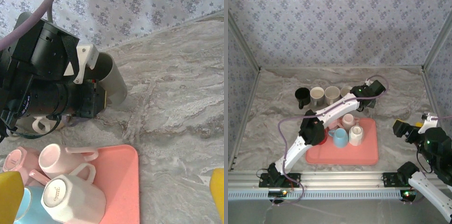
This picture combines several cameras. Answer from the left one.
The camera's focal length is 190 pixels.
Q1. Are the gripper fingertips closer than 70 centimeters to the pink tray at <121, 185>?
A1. Yes

